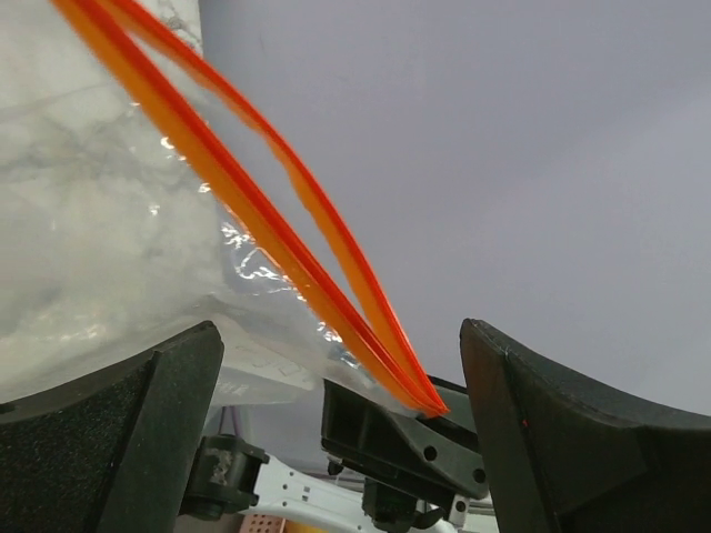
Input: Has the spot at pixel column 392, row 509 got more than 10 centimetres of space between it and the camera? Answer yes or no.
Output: yes
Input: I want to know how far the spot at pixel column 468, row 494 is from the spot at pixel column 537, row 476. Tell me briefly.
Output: Around 18.2 centimetres, point to point.
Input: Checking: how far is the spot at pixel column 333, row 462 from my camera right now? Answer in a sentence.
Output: That's 26.6 centimetres.
